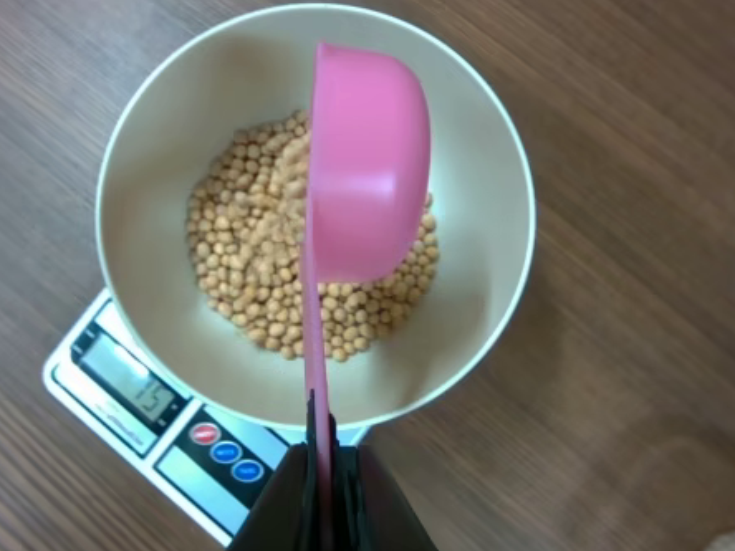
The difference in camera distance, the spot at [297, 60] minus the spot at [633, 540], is -55 mm.
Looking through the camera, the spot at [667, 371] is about 308 mm away.
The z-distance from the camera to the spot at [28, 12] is 312 mm.
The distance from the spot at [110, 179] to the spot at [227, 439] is 140 mm.
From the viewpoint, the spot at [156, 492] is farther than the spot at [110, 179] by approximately 78 mm.
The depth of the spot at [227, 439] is 267 mm.
